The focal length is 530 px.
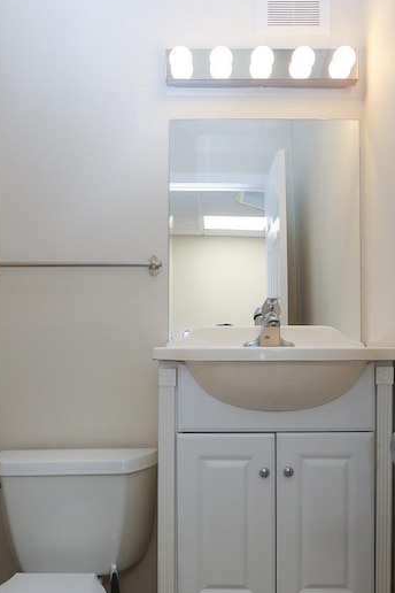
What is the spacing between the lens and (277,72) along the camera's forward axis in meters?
1.86

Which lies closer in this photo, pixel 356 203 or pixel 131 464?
pixel 131 464

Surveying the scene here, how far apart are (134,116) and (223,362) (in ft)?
3.21

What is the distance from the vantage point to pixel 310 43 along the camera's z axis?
192cm

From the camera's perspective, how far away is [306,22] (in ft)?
6.31

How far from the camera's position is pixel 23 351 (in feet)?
5.75

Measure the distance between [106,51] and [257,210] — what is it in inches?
28.4

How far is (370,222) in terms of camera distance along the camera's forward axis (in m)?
1.73

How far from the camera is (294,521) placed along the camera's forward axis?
1316 millimetres

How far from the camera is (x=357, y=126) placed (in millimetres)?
1874

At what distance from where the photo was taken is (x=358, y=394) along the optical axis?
1375 mm

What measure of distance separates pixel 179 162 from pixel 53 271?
1.81 ft

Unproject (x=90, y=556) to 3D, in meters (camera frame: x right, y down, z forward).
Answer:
(-0.30, 0.73, 1.39)

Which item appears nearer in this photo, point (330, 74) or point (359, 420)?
point (359, 420)

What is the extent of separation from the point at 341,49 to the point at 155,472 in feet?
4.75

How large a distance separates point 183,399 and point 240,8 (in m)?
1.33

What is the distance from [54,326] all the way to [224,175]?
2.47 feet

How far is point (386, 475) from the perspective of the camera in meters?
1.34

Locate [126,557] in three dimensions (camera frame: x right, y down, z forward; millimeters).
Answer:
(-204, 752, 1435)

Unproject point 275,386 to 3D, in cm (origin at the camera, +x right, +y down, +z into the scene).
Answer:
(19, 23, 132)

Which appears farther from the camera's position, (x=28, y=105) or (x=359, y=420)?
(x=28, y=105)
